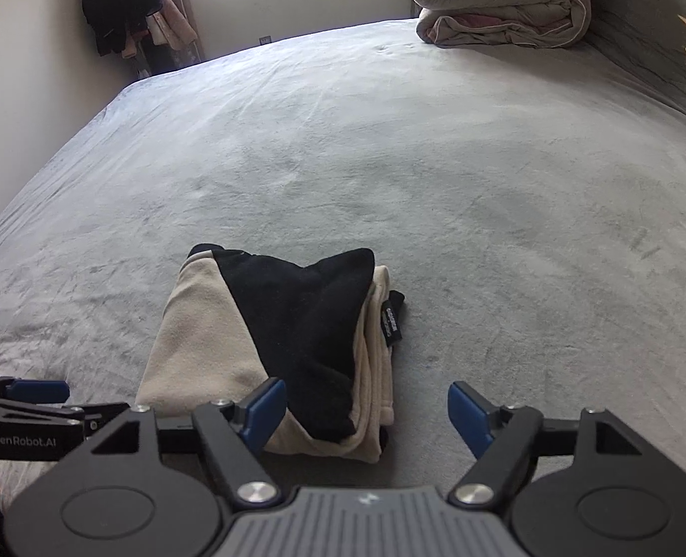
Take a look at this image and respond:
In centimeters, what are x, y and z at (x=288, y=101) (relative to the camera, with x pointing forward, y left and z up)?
(69.4, 11.5, 36.2)

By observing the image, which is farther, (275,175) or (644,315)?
(275,175)

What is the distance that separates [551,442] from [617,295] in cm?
25.9

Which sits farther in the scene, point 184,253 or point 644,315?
point 184,253

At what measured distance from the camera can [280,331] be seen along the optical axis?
249 millimetres

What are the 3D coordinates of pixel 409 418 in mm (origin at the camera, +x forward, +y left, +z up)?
(235, -44, -95)

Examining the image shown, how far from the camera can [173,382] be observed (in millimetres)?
234

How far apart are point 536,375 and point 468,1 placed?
3.160 feet

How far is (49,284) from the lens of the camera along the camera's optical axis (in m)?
0.464

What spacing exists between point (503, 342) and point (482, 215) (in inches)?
5.90

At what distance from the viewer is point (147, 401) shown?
8.99 inches

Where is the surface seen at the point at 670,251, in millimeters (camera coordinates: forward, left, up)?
(266, -330, 33)

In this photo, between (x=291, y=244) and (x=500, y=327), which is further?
(x=291, y=244)

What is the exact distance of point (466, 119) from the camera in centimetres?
49.5

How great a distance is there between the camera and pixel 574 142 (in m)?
0.412

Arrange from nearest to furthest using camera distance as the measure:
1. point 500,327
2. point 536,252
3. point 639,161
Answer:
1. point 500,327
2. point 536,252
3. point 639,161

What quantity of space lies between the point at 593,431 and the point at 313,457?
0.653 feet

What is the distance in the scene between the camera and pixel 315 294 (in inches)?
10.51

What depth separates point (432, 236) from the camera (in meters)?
0.347

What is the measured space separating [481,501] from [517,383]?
0.212m

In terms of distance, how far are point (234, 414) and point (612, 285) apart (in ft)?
1.035

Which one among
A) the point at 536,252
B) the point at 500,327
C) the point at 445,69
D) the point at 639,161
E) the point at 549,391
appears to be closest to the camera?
the point at 549,391

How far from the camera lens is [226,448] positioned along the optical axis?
0.225ft
